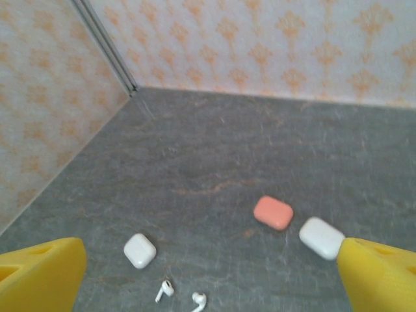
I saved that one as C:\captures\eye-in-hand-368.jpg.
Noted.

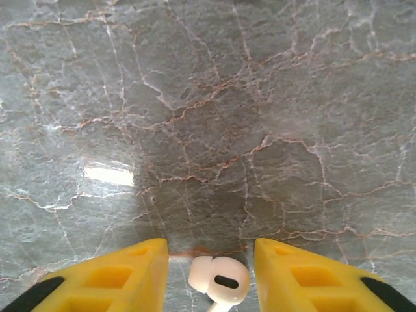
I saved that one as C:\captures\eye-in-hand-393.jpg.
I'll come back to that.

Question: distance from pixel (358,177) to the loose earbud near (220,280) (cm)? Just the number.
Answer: 5.7

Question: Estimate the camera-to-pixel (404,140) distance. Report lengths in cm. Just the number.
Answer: 7.7

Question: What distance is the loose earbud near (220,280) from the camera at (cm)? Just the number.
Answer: 8.6

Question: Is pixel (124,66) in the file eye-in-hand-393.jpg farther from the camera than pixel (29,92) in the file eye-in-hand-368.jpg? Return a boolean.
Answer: false

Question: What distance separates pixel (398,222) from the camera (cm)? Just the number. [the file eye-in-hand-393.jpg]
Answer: 8.6

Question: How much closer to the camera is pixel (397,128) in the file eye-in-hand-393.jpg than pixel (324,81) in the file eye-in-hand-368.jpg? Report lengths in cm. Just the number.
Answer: 48.1

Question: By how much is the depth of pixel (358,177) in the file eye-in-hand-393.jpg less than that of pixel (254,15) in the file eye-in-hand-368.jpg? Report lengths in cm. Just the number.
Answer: 44.1

